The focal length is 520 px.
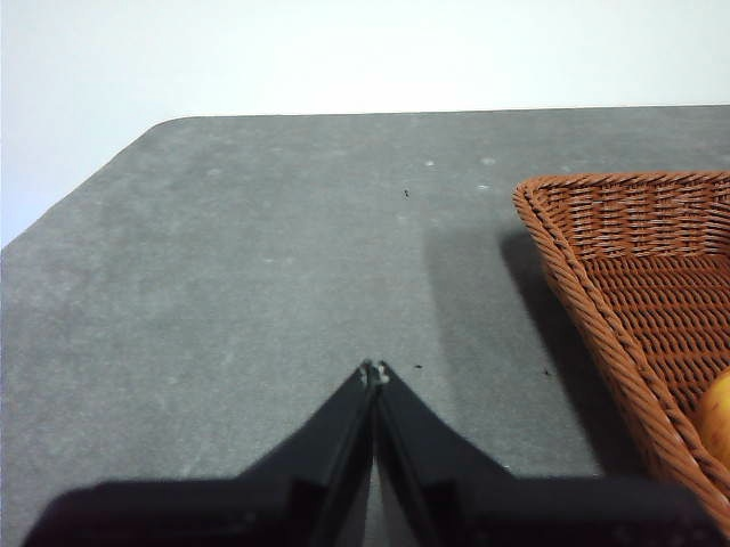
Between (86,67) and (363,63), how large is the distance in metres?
0.369

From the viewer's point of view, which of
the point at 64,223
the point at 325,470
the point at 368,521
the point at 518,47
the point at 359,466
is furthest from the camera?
the point at 518,47

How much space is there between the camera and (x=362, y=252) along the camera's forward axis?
416 mm

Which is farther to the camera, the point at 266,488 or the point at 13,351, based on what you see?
the point at 13,351

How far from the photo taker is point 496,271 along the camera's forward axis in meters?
0.387

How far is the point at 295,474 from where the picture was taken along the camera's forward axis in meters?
0.079

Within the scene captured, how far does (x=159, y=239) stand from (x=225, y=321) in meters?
0.141

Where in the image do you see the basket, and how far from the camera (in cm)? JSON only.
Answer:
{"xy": [639, 285], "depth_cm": 35.1}

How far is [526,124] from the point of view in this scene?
2.226ft

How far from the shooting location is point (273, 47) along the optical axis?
0.687 metres

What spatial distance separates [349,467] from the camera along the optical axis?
0.093 meters

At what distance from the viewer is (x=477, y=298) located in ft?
1.183

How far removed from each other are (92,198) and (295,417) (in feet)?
1.214

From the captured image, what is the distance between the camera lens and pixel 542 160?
22.51 inches

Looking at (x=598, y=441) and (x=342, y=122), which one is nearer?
(x=598, y=441)

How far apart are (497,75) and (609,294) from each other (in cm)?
46.8

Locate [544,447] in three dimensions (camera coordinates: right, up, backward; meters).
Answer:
(0.084, -0.085, -0.255)

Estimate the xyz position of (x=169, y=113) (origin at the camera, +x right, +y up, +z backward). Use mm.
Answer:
(-286, 226, -730)
